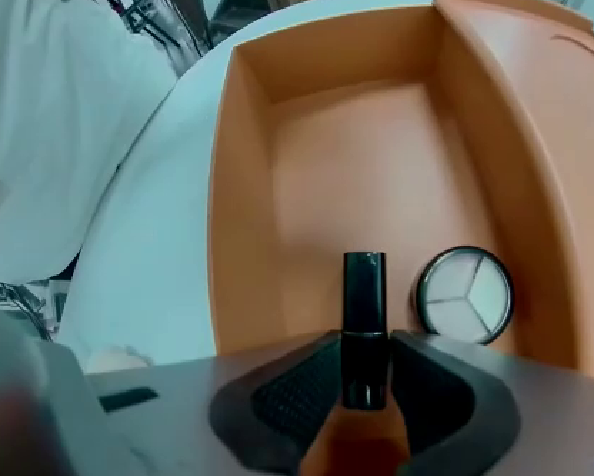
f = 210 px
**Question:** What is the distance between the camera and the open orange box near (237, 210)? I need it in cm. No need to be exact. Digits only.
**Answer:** 11

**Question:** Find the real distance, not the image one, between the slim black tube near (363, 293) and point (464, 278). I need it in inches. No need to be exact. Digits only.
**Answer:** 2

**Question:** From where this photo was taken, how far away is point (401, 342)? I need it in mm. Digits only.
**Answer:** 87

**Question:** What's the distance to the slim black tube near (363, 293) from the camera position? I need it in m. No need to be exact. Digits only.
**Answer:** 0.10

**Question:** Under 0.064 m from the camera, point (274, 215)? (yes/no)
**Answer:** No

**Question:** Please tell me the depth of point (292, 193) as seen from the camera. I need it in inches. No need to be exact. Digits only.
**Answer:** 5

